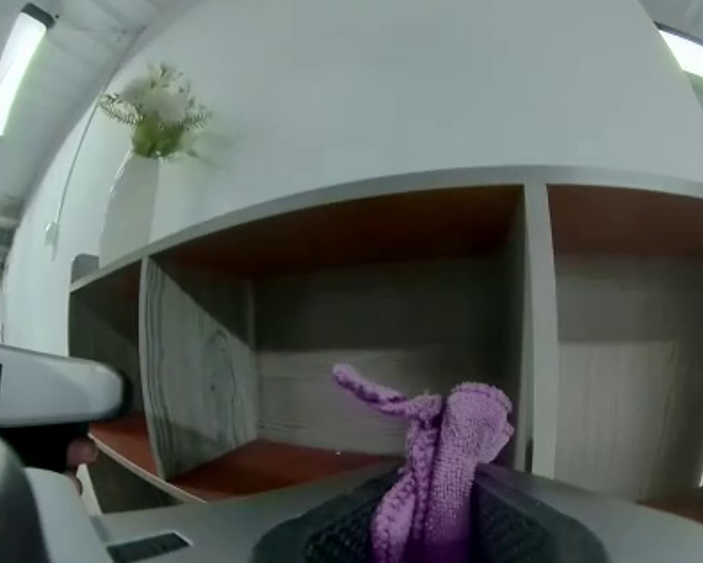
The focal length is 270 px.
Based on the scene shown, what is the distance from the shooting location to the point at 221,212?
0.400 metres

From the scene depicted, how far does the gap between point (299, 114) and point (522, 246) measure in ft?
1.215

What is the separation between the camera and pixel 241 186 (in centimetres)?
39.2

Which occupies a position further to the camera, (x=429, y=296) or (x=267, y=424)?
(x=267, y=424)

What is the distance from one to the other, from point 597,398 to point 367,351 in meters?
0.234

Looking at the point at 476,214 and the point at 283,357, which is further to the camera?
the point at 283,357

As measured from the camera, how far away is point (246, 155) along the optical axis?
0.402 m

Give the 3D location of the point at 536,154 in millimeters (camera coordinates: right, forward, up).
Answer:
(185, 235, 146)

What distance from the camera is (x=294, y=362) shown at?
1.025ft

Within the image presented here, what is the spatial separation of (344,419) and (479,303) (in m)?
0.188

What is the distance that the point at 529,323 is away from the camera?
10.7 centimetres

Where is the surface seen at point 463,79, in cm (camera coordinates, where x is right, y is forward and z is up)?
(11.9, 28.7, 26.0)

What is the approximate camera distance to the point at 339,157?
1.084ft

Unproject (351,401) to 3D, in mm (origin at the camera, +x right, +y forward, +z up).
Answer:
(-5, 272, -126)

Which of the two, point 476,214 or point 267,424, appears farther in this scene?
point 267,424

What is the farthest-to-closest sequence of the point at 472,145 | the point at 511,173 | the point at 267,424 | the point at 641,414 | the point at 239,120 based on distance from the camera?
the point at 239,120, the point at 267,424, the point at 472,145, the point at 641,414, the point at 511,173

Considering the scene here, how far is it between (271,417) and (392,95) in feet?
1.397

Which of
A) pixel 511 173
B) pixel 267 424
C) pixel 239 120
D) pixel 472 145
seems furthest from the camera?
pixel 239 120

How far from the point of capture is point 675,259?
0.468 ft

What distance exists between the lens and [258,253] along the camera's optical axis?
0.249 meters

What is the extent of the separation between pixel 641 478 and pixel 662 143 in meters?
0.393

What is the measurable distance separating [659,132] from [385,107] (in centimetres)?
34.4

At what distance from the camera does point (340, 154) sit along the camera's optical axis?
330mm
